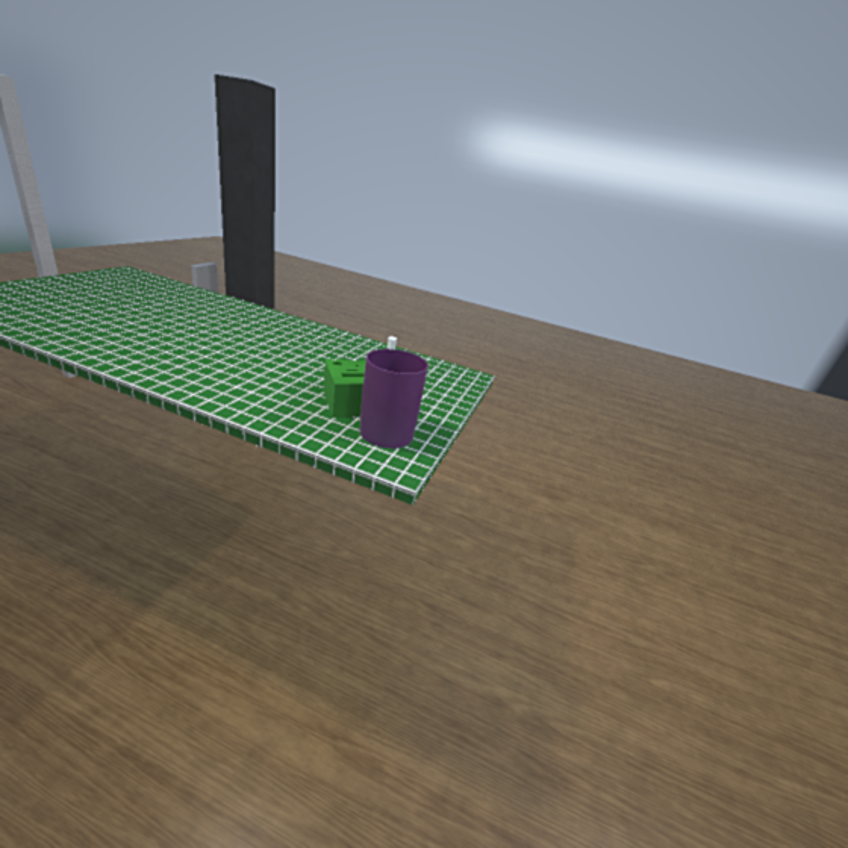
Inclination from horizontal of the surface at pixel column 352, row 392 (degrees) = 90
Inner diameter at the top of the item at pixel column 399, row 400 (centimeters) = 10.2
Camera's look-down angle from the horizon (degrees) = 29
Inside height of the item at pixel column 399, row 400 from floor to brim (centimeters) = 14.2
